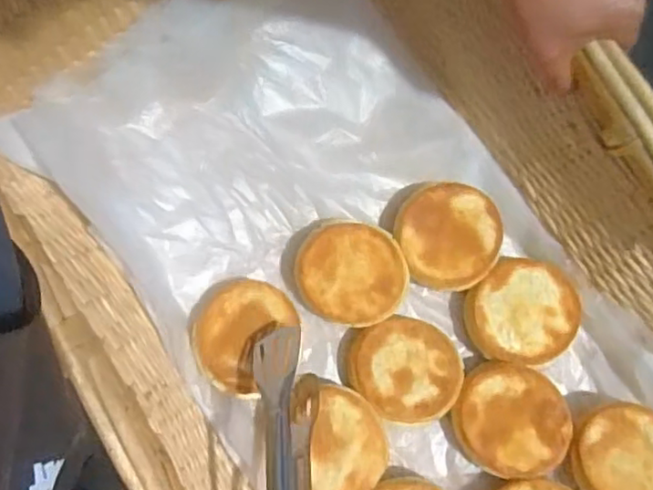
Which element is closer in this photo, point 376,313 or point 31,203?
point 31,203

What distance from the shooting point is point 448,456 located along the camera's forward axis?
610 mm

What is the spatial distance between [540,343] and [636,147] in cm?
19.8

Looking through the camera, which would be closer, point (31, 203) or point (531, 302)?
point (31, 203)

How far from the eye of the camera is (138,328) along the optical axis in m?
0.519

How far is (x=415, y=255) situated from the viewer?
2.013 feet

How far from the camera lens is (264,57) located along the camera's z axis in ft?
1.996

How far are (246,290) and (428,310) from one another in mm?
191

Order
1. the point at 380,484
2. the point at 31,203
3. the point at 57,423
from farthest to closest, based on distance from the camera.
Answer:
1. the point at 380,484
2. the point at 31,203
3. the point at 57,423

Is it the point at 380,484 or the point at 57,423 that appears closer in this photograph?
the point at 57,423

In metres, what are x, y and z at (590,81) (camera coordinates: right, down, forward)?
(0.202, -0.126, 0.498)

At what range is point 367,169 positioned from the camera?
2.122 ft

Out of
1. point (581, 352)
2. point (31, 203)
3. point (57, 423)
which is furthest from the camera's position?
point (581, 352)

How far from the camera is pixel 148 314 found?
543 millimetres

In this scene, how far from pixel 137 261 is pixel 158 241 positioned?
0.029 meters

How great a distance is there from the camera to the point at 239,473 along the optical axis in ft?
1.877

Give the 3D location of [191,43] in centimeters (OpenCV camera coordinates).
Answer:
(-12.9, -19.2, 57.8)

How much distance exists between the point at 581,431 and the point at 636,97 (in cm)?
28.7

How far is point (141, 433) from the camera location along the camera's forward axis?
1.427ft

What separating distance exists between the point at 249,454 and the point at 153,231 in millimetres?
227

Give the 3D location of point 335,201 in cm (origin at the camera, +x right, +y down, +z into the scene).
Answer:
(0.7, -4.5, 64.5)

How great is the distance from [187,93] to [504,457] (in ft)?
1.451

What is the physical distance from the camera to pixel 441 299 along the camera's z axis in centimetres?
65.4
